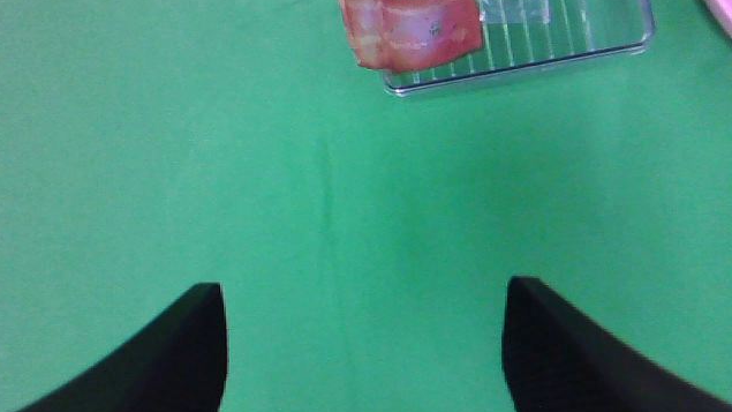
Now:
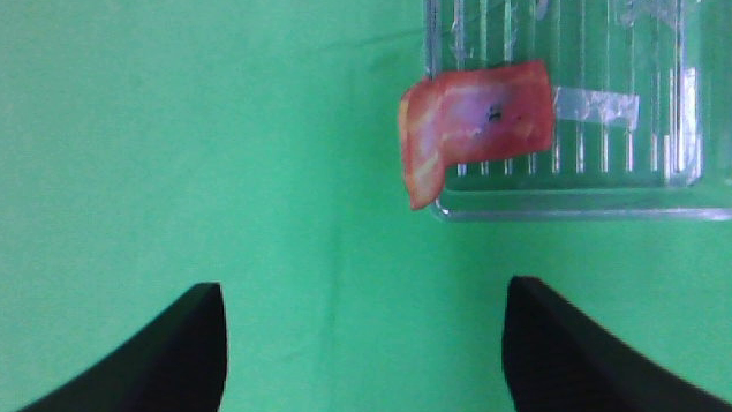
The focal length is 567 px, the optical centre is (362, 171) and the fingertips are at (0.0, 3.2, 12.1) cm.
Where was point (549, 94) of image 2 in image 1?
[474, 5]
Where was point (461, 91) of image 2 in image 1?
[404, 13]
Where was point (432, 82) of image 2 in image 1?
out of view
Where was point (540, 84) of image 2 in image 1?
out of view
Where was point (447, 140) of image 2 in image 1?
[398, 49]
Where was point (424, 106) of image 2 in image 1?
out of view
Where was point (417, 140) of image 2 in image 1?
[357, 15]
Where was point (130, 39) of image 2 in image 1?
[146, 19]
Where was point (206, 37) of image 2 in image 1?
[204, 8]
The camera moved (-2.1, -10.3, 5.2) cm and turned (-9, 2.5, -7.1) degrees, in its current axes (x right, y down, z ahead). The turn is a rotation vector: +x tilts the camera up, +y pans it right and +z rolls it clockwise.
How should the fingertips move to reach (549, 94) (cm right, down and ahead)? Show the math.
In image 1: (474, 5)
Lens distortion: small
Without the rotation = (474, 5) rotated by (9, -2.5, 7.1) degrees = (481, -80)
Shift in y = -80 - 94 = -174 px
Pixels from centre = -80 - 171 = -251 px
Depth = (focal length · move down - pixels from centre · move ahead) / shift = (567 · (-10.3) - (-251) · 5.2) / (-174) = (-5840.1 - (-1305.2)) / (-174) = -4534.9 / (-174) = 26.1 cm
Right of the camera = (x - centre x) · depth / focal length = (549 - 362) · 26.1 / 567 = 8.6 cm
Down from the camera = (y - centre y) · depth / focal length = (94 - 171) · 26.1 / 567 = -3.5 cm
Offset = (right, down, depth) - fingertips = (8.6, -3.5, 26.1) - (0.0, 3.2, 12.1) = (8.6, -6.7, 14.0) cm
Between the fingers? no
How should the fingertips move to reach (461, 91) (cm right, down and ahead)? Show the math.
In image 1: (404, 13)
Lens distortion: small
Without the rotation = (404, 13) rotated by (9, -2.5, 7.1) degrees = (407, -82)
Shift in y = -82 - 91 = -173 px
Pixels from centre = -82 - 171 = -253 px
Depth = (focal length · move down - pixels from centre · move ahead) / shift = (567 · (-10.3) - (-253) · 5.2) / (-173) = (-5840.1 - (-1315.6)) / (-173) = -4524.5 / (-173) = 26.2 cm
Right of the camera = (x - centre x) · depth / focal length = (461 - 362) · 26.2 / 567 = 4.6 cm
Down from the camera = (y - centre y) · depth / focal length = (91 - 171) · 26.2 / 567 = -3.7 cm
Offset = (right, down, depth) - fingertips = (4.6, -3.7, 26.2) - (0.0, 3.2, 12.1) = (4.6, -6.9, 14.1) cm
Between the fingers? no
